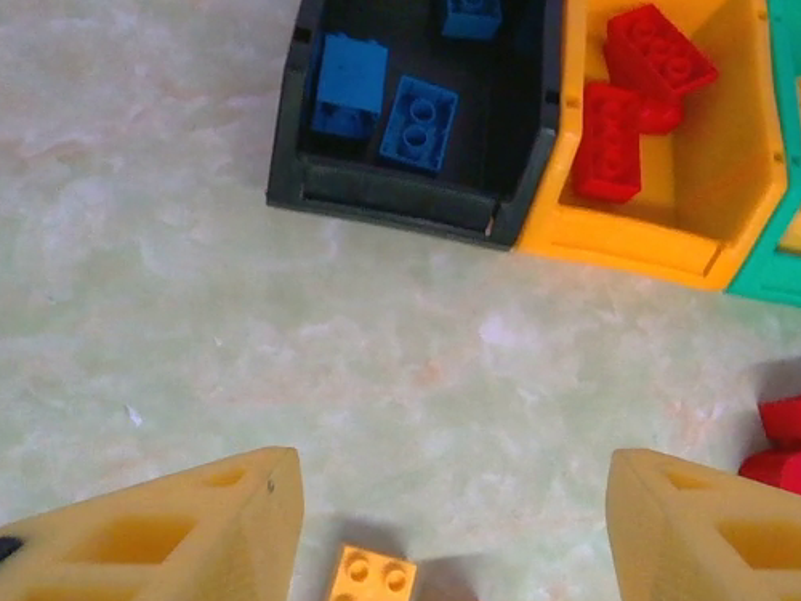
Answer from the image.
> Picture a shutter sliding down over the image from the top. Which gets covered first: the blue brick @ 423,108 or the blue lego @ 470,4?
the blue lego
> A curtain is raised over the photo from its bottom edge. Which of the blue brick @ 423,108 or the blue lego @ 470,4 gets covered first?
the blue brick
